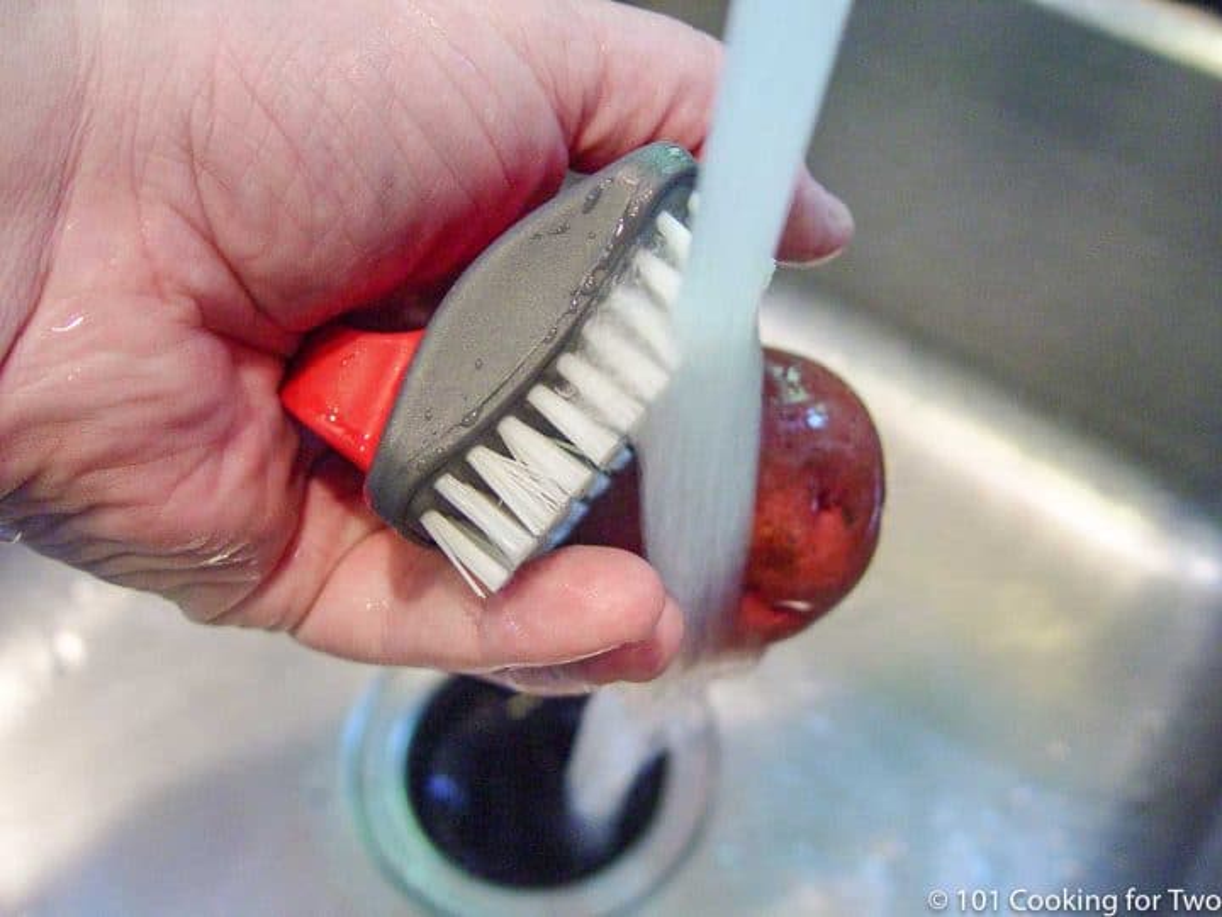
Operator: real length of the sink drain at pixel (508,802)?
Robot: 10.1 cm
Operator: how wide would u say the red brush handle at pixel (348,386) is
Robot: 2.6 cm
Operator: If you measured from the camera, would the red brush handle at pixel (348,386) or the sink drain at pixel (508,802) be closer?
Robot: The red brush handle
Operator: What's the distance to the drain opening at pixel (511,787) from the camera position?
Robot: 51.6 cm
